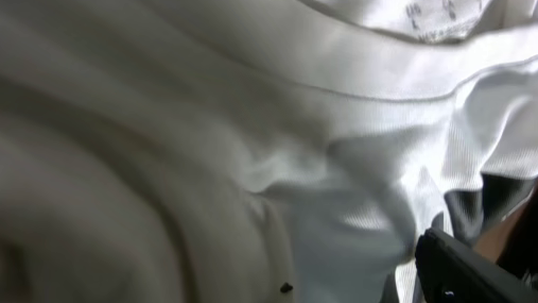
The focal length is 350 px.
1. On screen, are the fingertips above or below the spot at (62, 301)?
In the picture, the fingertips are above the spot at (62, 301).
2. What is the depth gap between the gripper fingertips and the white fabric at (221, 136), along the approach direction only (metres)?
Estimated 0.023m.
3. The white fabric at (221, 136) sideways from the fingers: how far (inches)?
It's 0.9in left.
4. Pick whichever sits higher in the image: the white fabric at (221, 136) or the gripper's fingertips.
In the image, the white fabric at (221, 136) appears higher than the gripper's fingertips.
